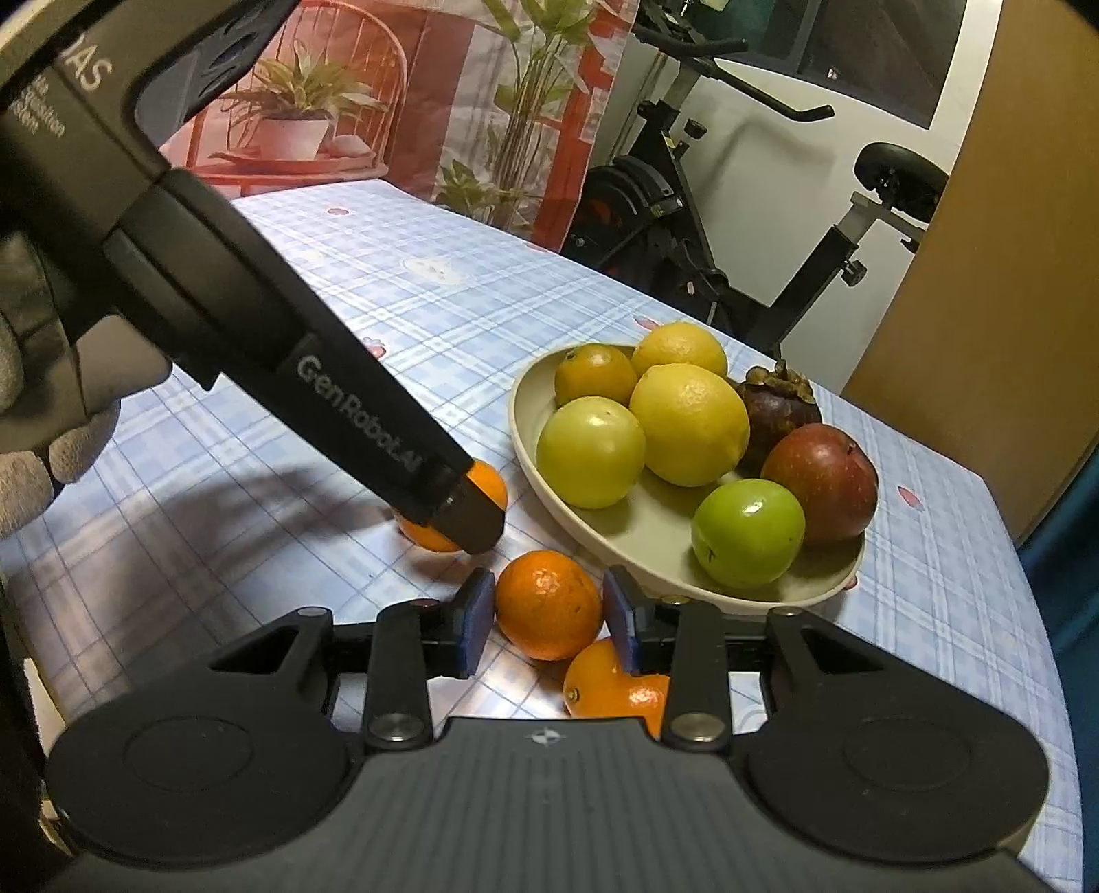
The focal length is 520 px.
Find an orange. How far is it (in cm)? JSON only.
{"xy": [547, 602], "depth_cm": 12.9}
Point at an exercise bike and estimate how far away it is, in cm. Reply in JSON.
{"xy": [635, 227], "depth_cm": 114.0}
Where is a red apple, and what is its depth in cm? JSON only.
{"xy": [818, 463], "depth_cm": 19.0}
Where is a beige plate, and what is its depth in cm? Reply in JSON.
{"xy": [643, 534], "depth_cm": 20.7}
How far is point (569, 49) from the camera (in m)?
0.88
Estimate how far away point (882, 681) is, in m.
0.06
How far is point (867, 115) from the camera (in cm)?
84.0
